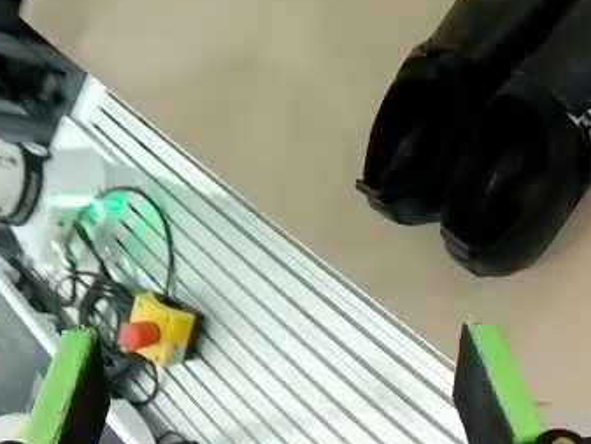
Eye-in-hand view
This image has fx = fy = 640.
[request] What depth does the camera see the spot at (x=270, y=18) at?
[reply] approx. 622 mm
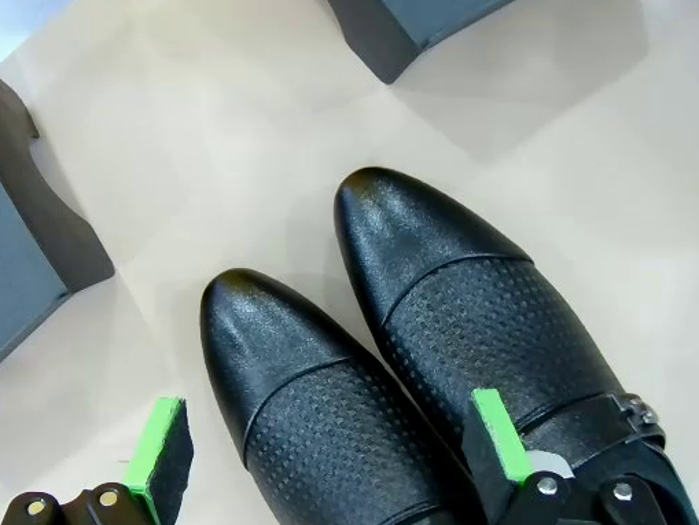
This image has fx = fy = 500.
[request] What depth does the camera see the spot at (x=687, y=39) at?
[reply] approx. 262 mm
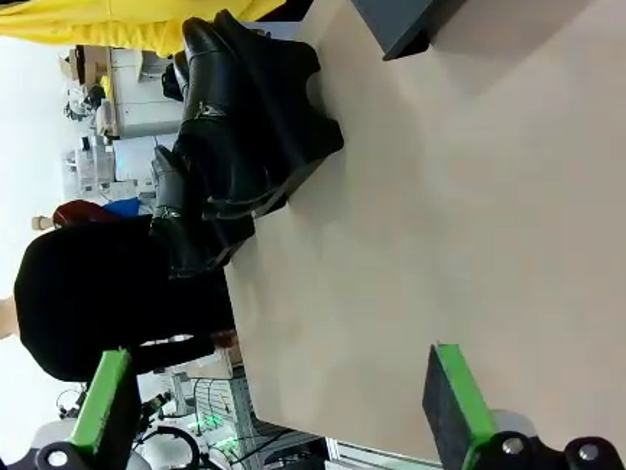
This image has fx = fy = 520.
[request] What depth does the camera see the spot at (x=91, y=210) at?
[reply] approx. 4365 mm
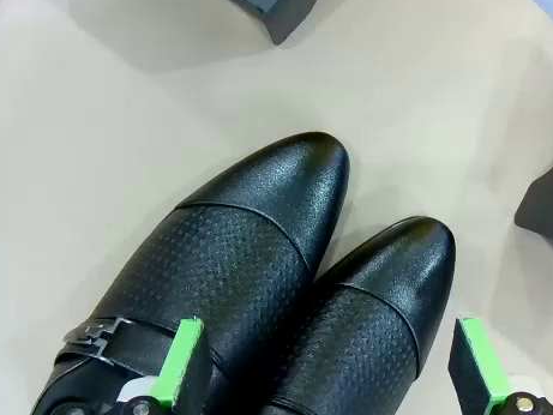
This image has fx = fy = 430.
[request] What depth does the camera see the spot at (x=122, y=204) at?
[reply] approx. 258 mm
